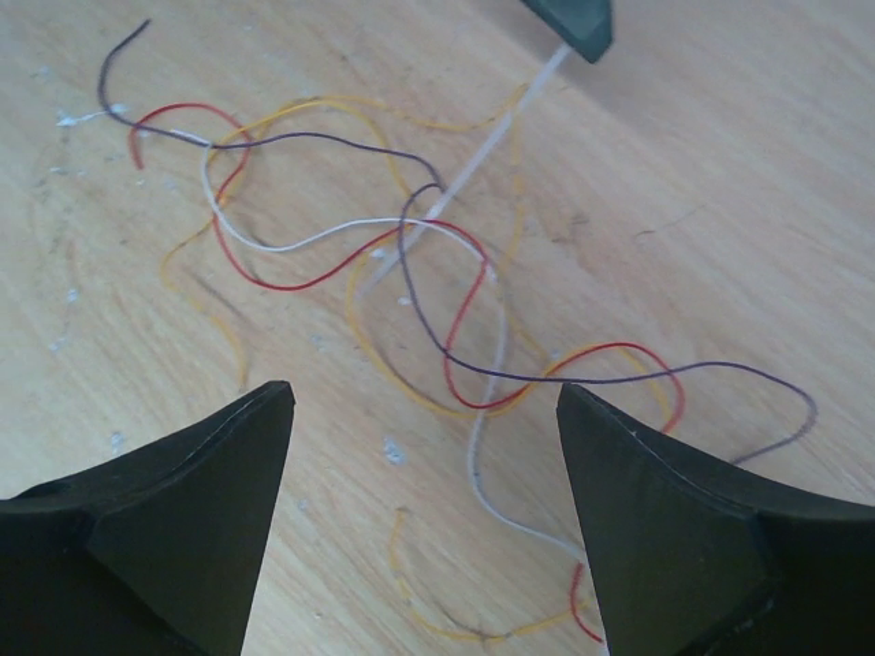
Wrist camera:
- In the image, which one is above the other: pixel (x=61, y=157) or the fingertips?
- Pixel (x=61, y=157) appears above the fingertips in the image.
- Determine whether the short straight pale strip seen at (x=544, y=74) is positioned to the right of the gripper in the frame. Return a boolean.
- True
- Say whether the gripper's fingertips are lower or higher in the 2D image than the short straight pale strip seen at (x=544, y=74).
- The gripper's fingertips are lower in the 2D image.
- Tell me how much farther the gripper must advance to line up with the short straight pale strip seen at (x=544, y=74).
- Still 29.3 cm.
